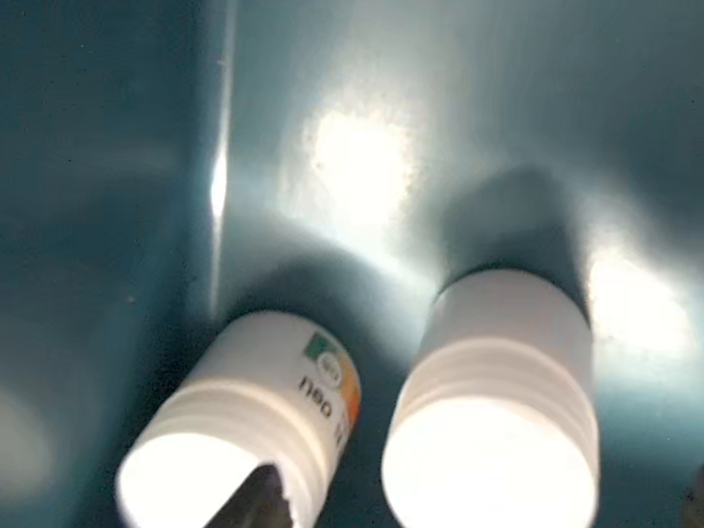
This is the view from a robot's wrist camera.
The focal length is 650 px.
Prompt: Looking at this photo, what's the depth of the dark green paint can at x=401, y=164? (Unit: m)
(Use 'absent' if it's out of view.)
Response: absent

